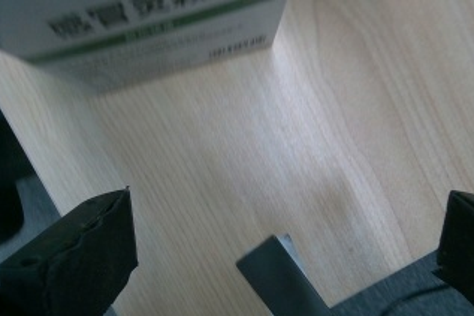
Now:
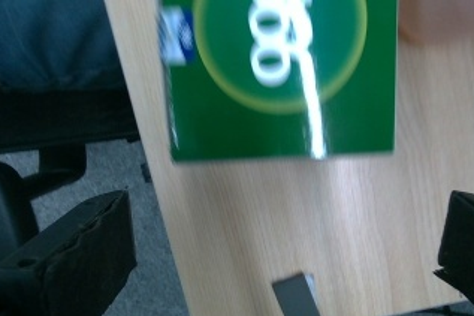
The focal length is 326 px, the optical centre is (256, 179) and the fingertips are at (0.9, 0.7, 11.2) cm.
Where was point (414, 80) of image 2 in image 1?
out of view
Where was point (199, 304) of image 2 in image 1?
out of view
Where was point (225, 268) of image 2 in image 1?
[164, 260]
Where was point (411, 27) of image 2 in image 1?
out of view
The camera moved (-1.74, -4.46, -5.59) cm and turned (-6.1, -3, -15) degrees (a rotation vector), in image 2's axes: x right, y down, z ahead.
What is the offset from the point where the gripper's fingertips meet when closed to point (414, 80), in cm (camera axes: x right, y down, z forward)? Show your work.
Same point in image 1: out of view, so can't triangulate
Depth ~ 17.6 cm
Right of the camera = (x - centre x) * depth / focal length = (414 - 256) * 17.6 / 326 = 8.5 cm
Down from the camera = (y - centre y) * depth / focal length = (80 - 179) * 17.6 / 326 = -5.3 cm
From the fingertips = (right, down, depth) - fingertips = (8.5, -5.3, 17.6) - (0.9, 0.7, 11.2) = (7.6, -6.0, 6.4) cm
Would closing now pinch that exact spot? no
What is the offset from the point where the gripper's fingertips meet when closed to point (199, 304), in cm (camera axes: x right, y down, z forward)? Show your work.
Same point in image 1: out of view, so can't triangulate
Depth ~ 19.7 cm
Right of the camera = (x - centre x) * depth / focal length = (199 - 256) * 19.7 / 326 = -3.4 cm
Down from the camera = (y - centre y) * depth / focal length = (304 - 179) * 19.7 / 326 = 7.6 cm
From the fingertips = (right, down, depth) - fingertips = (-3.4, 7.6, 19.7) - (0.9, 0.7, 11.2) = (-4.3, 6.9, 8.5) cm
Would closing now pinch that exact spot? no
